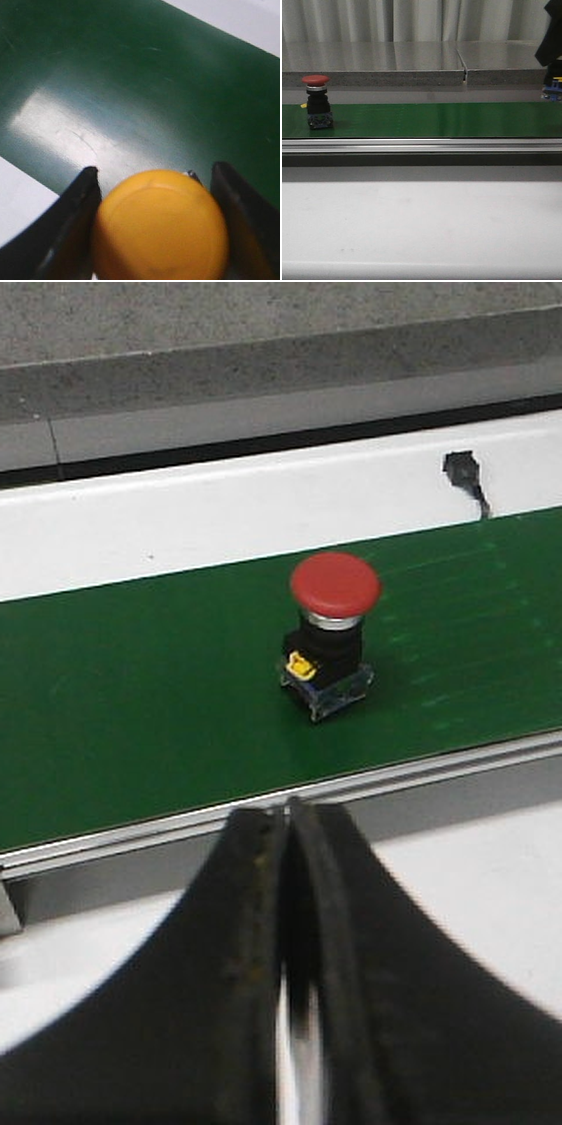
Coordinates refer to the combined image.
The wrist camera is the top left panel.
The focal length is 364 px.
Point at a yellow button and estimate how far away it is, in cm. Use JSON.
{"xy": [161, 225], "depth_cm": 9.1}
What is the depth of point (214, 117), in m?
0.23
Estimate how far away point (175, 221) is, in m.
0.09
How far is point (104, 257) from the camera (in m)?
0.09
